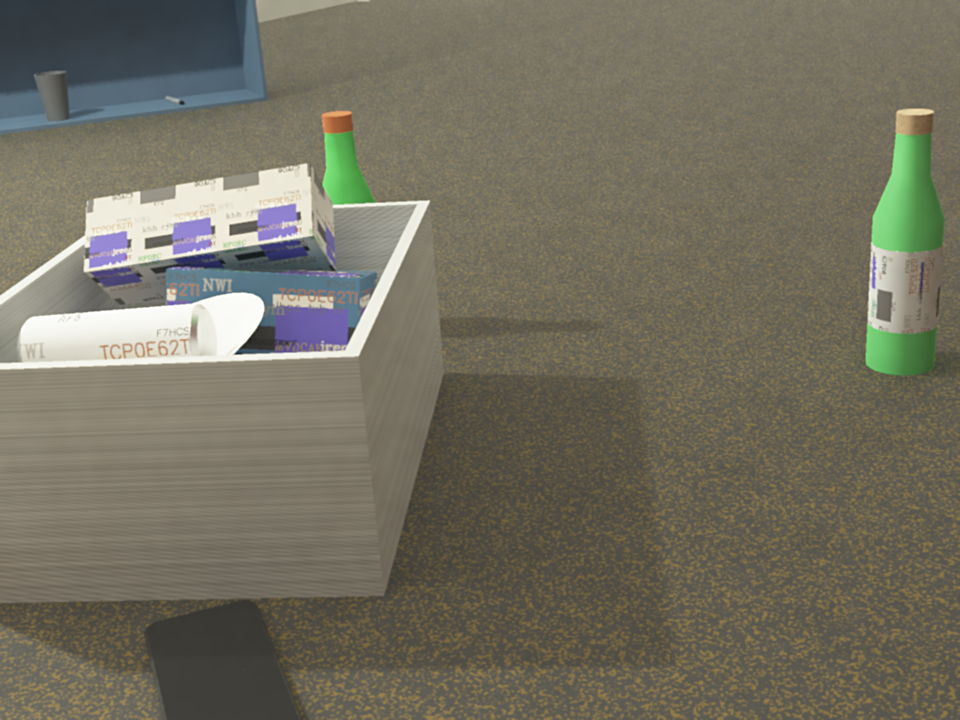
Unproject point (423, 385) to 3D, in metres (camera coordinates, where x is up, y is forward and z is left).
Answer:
(-0.022, 1.032, 0.048)

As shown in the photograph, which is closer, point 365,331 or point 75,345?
point 365,331

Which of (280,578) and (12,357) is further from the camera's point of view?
(12,357)

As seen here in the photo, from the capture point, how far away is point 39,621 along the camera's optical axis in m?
0.804

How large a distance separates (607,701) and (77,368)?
0.381m

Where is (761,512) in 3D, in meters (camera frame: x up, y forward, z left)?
(-0.110, 0.878, -0.203)

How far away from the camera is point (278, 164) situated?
2.195 m

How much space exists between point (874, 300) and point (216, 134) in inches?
69.02

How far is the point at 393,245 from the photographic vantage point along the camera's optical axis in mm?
1125

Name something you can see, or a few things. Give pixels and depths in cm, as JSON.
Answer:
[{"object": "can", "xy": [119, 335], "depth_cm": 86.8}, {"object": "bottle", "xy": [906, 256], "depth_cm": 105.8}]

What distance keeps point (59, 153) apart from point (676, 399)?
5.792 ft

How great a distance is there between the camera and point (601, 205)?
5.761ft

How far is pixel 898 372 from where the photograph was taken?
1097 millimetres

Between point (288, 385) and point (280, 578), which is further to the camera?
point (280, 578)

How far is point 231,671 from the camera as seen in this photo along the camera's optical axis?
2.371 ft

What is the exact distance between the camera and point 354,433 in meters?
0.764

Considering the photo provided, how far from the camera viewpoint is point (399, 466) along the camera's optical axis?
88.9 centimetres

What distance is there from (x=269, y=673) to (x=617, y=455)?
369 mm
